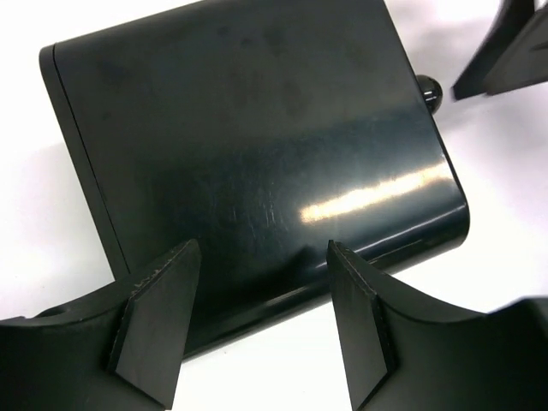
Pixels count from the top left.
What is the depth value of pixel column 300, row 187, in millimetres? 176 mm
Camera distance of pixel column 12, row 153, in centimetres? 34.1 cm
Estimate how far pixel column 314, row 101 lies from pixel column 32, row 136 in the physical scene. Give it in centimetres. 31.9 cm
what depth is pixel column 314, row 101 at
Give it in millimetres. 181 mm
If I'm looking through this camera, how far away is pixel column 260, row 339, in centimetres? 34.5 cm
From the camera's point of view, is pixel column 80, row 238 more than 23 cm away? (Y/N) Y
